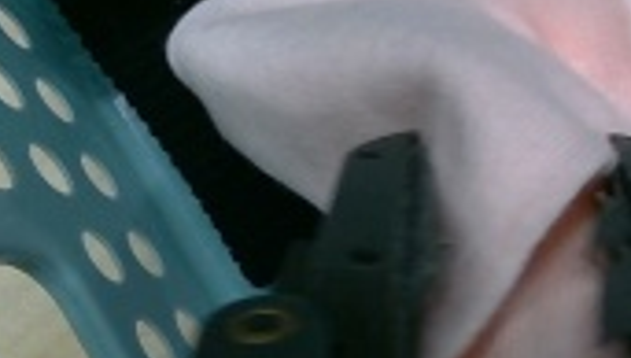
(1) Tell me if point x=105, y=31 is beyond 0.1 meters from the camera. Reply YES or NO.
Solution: YES.
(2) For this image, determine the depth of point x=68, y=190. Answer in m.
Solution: 0.125 meters.
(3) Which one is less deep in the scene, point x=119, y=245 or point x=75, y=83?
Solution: Point x=119, y=245.
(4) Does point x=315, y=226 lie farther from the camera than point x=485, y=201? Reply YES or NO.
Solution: YES.
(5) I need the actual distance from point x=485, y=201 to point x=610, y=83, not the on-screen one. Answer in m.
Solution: 0.031 meters.
